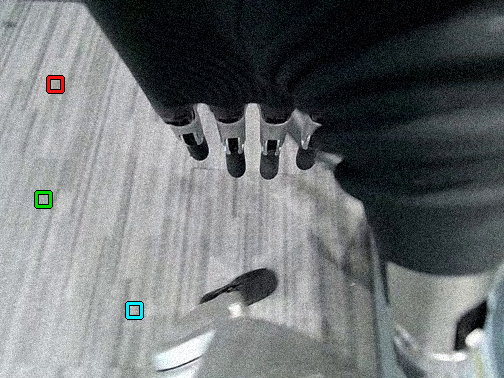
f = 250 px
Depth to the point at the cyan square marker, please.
~55 cm
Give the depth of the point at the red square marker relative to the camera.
~67 cm
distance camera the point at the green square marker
~60 cm
